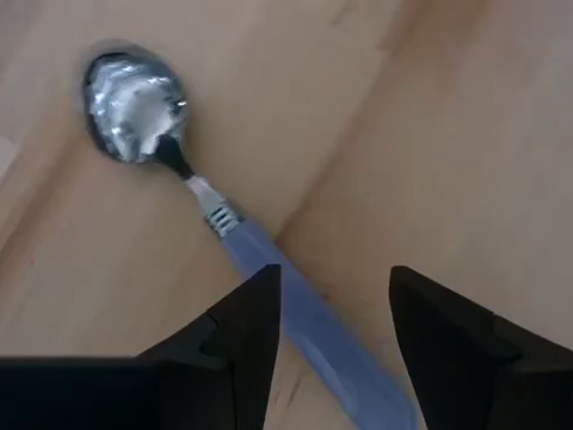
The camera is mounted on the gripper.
Question: what depth is pixel 517,277 at
A rough figure will do.
Answer: 13cm

Question: what depth is pixel 426,151 at
A rough figure will do.
Answer: 13cm

Question: what depth is pixel 86,71 at
A rough figure will do.
Answer: 14cm

Question: what depth is pixel 393,229 at
A rough figure will do.
Answer: 13cm

Question: what depth is pixel 389,330 at
A rough figure will do.
Answer: 13cm

Question: what depth is pixel 347,130 at
A rough figure will do.
Answer: 13cm

